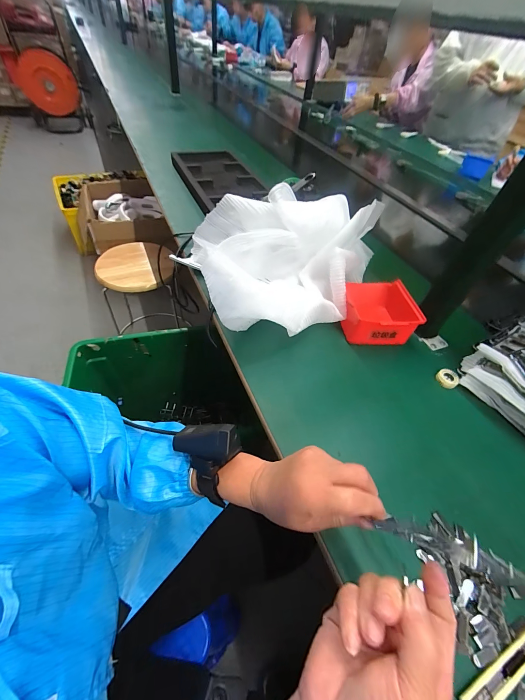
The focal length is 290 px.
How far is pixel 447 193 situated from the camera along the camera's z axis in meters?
1.455

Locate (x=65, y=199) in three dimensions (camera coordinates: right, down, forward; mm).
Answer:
(-1158, -884, 1692)

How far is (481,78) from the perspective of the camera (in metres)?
1.421

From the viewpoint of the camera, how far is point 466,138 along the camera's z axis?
174.9 centimetres

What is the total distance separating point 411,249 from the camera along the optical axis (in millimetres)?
2393

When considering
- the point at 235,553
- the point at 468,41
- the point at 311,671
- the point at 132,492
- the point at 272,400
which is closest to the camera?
the point at 311,671

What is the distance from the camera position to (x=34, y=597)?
21.7cm

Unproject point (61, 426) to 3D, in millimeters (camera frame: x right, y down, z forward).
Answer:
(-201, 77, 288)

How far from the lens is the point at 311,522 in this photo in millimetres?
261

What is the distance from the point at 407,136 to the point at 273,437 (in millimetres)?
2041

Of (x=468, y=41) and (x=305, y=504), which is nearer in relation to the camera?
(x=305, y=504)

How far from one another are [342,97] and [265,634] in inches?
104.80

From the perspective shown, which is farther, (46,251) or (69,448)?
(46,251)

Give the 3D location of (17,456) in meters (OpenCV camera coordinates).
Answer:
(-0.178, 0.078, 0.209)

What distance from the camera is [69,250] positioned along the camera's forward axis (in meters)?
2.073

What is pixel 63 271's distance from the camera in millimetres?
2003

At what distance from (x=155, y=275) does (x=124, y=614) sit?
0.971m

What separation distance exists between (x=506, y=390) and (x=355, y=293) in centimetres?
29.1

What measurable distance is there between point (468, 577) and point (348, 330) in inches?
13.64

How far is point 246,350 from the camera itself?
0.472 meters

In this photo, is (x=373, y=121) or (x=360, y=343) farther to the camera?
(x=373, y=121)

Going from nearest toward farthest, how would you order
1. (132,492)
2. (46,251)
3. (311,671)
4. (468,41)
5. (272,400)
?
(311,671) < (132,492) < (272,400) < (468,41) < (46,251)

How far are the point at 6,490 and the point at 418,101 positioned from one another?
2.600 m
